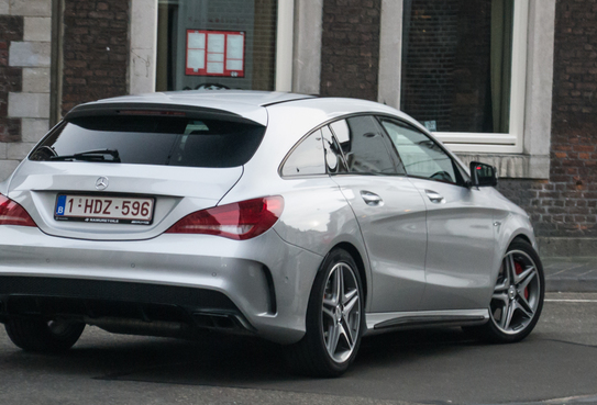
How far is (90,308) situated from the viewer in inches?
355

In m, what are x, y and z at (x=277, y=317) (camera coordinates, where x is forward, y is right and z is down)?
(8.95, -0.10, 0.57)

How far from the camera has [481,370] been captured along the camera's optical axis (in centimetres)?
1072

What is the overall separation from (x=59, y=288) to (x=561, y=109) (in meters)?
16.7

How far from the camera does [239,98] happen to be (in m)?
10.2

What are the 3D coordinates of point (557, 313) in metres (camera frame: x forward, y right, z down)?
(15.69, 2.23, 0.95)

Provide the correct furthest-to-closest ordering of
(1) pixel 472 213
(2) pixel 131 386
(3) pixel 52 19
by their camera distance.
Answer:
(3) pixel 52 19, (1) pixel 472 213, (2) pixel 131 386

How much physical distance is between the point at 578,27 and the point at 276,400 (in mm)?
16989

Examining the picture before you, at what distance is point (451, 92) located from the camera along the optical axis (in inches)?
998

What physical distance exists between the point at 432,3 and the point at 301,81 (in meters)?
2.41

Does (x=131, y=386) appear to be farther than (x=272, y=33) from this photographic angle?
No

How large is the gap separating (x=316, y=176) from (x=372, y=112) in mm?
1498

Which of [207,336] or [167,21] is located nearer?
[207,336]

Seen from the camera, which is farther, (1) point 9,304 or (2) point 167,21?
(2) point 167,21

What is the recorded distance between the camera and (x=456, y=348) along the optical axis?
12241 mm

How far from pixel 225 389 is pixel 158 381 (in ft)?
1.35

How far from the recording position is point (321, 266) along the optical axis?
9.34m

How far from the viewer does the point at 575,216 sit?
25034 millimetres

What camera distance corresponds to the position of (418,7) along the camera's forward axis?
991 inches

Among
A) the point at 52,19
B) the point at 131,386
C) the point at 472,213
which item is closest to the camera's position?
the point at 131,386

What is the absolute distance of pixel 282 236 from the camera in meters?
8.94

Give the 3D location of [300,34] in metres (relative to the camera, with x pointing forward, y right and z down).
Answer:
(24.08, 0.03, -2.21)

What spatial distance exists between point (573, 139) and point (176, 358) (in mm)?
15070
